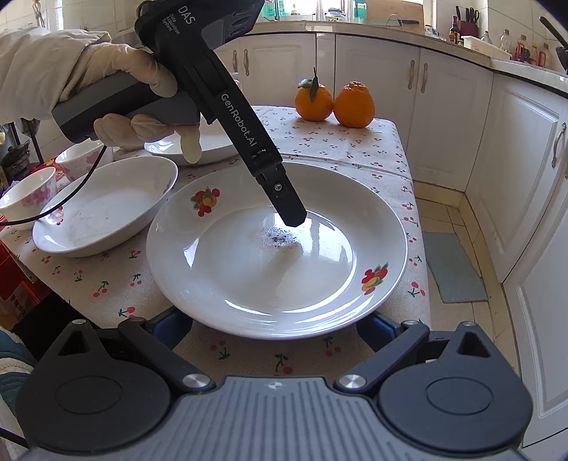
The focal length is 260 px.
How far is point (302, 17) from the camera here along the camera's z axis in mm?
1171

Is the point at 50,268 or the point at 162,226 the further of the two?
the point at 50,268

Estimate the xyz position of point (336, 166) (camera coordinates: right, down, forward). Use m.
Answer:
(0.079, -0.099, 0.324)

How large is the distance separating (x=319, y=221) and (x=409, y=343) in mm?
137

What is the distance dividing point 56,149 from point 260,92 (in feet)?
4.631

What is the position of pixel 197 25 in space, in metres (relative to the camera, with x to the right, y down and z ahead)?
(-0.045, -0.128, 0.110)

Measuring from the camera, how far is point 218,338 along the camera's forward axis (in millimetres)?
151

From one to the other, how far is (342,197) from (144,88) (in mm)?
169

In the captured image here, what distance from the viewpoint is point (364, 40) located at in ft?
2.758

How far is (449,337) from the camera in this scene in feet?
0.249

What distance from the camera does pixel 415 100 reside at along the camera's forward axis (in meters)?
0.943

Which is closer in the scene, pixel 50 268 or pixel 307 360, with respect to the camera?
pixel 307 360

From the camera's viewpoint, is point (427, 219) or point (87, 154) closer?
point (87, 154)

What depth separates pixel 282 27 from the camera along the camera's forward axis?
880mm

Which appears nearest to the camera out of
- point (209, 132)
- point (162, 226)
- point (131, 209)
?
point (162, 226)

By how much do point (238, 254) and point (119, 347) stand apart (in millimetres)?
111

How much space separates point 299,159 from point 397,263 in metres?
0.239

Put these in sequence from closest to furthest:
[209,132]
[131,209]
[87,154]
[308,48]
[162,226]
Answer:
[162,226], [131,209], [87,154], [209,132], [308,48]

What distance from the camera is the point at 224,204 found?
0.208 metres

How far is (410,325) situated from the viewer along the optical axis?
0.086m

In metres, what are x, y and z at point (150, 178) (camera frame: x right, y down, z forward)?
(-0.149, -0.078, 0.285)

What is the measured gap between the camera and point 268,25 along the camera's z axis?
884 millimetres

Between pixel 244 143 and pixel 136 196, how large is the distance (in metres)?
0.201
